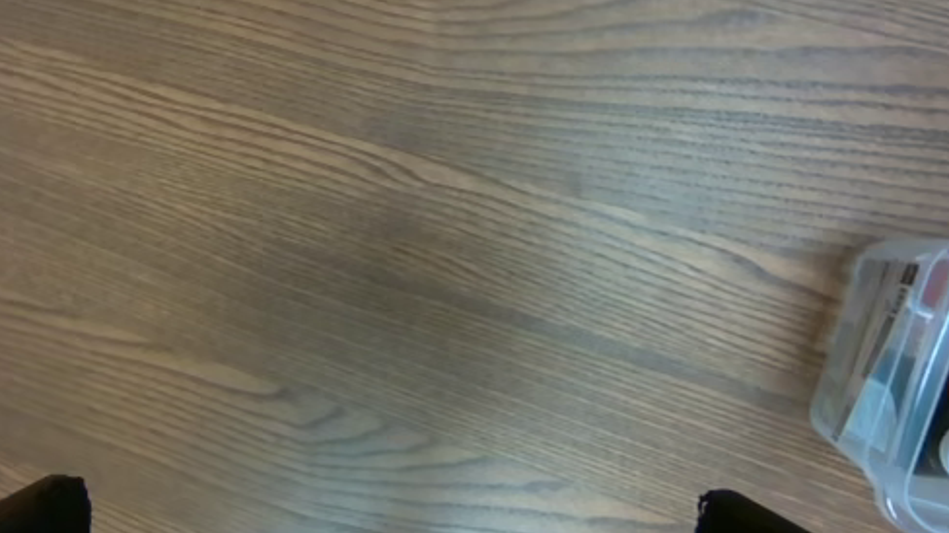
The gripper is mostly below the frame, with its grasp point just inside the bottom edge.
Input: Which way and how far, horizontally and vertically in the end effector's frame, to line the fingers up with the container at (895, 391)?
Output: Right: 0.220 m, down: 0.087 m.
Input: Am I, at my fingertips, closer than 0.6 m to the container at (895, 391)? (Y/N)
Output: Y.
